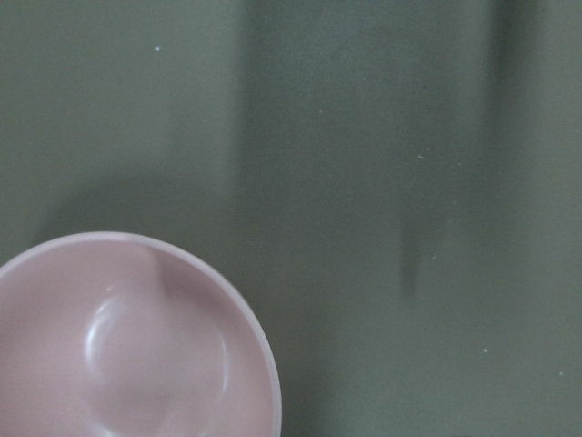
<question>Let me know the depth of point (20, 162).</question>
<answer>21.8 centimeters.</answer>
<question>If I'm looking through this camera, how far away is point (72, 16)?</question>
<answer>21.5 centimeters.</answer>
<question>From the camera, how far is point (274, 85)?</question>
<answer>21.2 centimeters.</answer>
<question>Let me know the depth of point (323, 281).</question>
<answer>21.4 centimeters.</answer>
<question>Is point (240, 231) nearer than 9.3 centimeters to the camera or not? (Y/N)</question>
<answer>N.</answer>
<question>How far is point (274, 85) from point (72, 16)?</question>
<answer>11.0 centimeters.</answer>
